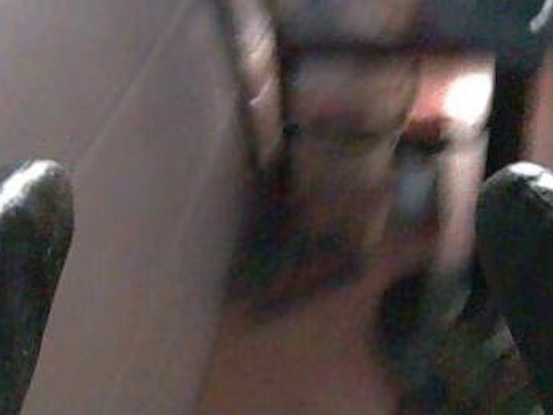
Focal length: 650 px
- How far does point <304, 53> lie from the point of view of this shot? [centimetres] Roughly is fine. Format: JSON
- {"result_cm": 89}
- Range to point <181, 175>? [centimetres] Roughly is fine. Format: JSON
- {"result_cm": 82}
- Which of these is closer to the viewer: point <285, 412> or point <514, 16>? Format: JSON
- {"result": "point <514, 16>"}
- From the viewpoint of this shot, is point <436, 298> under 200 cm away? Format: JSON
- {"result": true}
